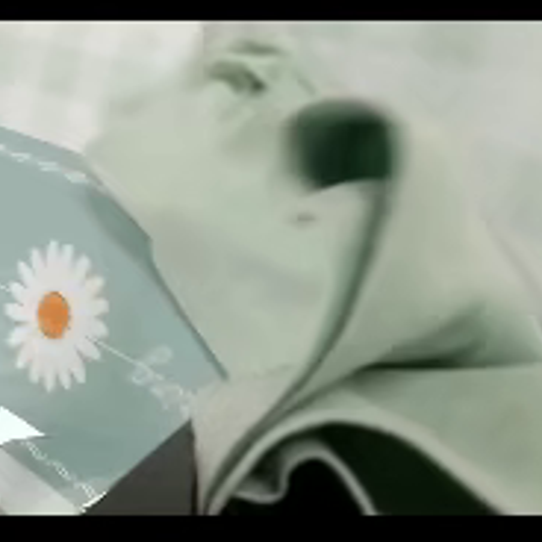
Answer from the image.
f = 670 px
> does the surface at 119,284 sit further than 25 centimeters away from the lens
Yes
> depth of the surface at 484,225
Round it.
Roughly 40 centimeters
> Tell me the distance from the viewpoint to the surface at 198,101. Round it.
Roughly 50 centimeters
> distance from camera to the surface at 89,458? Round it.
Roughly 54 centimeters
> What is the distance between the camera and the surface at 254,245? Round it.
Roughly 45 centimeters
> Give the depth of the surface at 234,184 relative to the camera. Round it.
Roughly 47 centimeters
